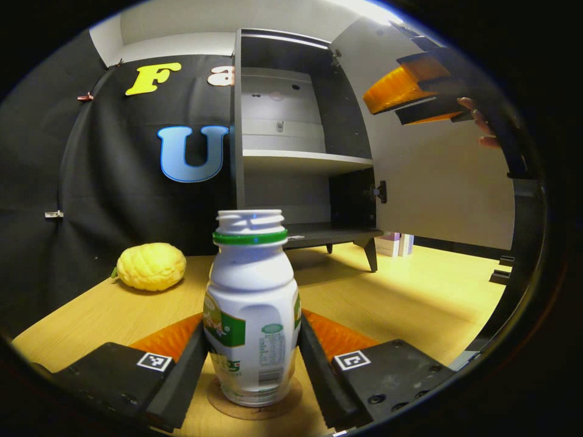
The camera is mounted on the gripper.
how far between the bumpy yellow fruit near column 151, row 266 and the black cloth wall near column 106, row 200
Roughly is fine. ~0.56 meters
Depth estimate for the black cloth wall near column 106, row 200, please. Roughly is fine. ~0.56 meters
Checking: how far is the small box near column 395, row 245 from my camera right now? Roughly is fine. ~0.66 meters
How far does the bumpy yellow fruit near column 151, row 266 lie from the point of view of this shot? Roughly is fine. ~0.36 meters
does the surface at column 355, row 124 sit closer to the lens than the surface at column 220, row 152 does
Write 1 for yes and 0 for no. 1
what depth is the surface at column 248, row 307 at
Roughly is fine. ~0.08 meters
Depth reading at the surface at column 322, row 97? Roughly is fine. ~0.68 meters
